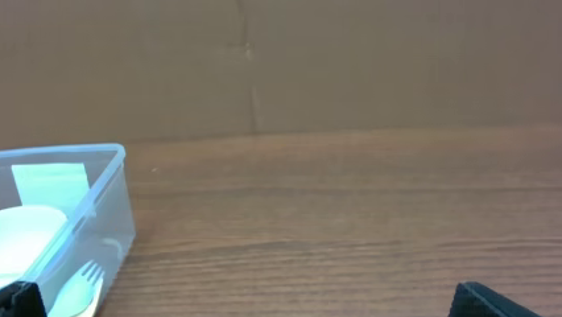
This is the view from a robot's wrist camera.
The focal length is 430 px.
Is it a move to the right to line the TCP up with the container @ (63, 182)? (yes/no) No.
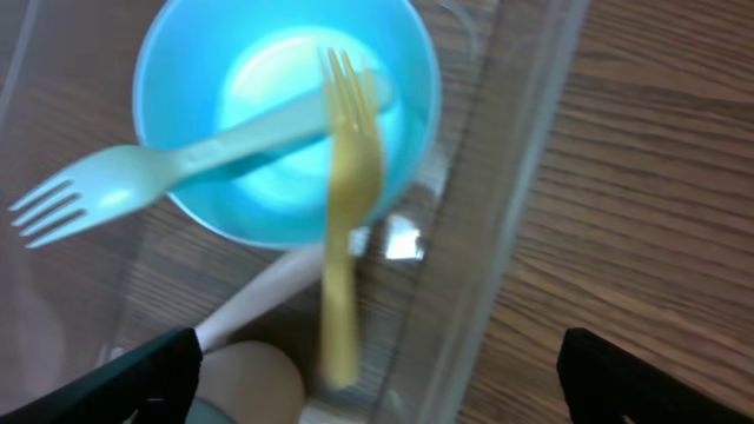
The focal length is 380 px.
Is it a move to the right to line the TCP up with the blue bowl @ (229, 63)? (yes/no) No.
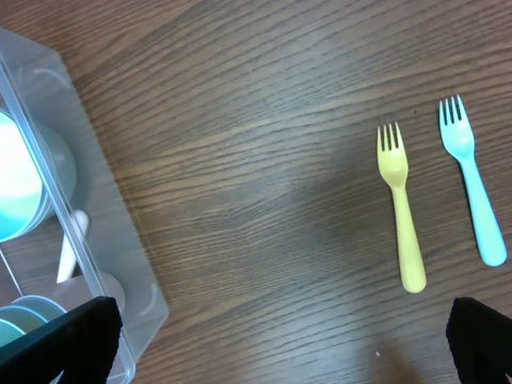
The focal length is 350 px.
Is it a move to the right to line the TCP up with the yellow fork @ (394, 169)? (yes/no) Yes.
